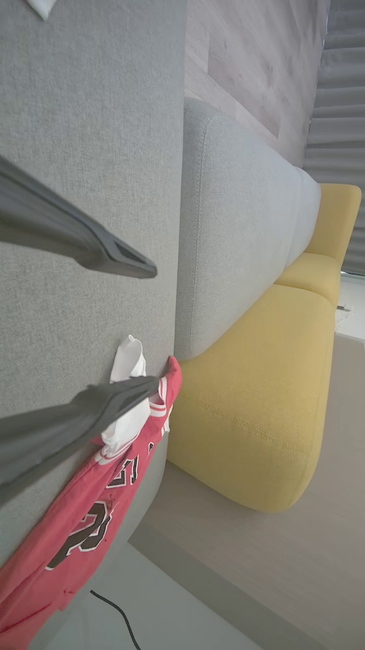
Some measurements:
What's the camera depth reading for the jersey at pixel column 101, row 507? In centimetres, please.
~30.3 cm
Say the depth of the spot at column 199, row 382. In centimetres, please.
~65.4 cm
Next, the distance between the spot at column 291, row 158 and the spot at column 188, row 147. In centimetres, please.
~254.4 cm
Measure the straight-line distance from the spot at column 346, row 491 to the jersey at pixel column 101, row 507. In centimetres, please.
~78.4 cm
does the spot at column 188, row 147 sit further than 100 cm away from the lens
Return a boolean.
false
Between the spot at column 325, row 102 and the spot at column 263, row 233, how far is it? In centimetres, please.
~311.8 cm
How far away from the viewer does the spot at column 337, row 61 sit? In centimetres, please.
~233.9 cm
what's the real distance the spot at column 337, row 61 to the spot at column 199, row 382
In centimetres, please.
~371.0 cm
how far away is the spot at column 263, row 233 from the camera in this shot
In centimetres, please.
~74.0 cm
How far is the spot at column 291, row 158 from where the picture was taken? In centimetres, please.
~230.9 cm
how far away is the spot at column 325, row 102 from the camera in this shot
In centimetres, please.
~253.6 cm
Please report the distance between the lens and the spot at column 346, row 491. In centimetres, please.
~71.1 cm
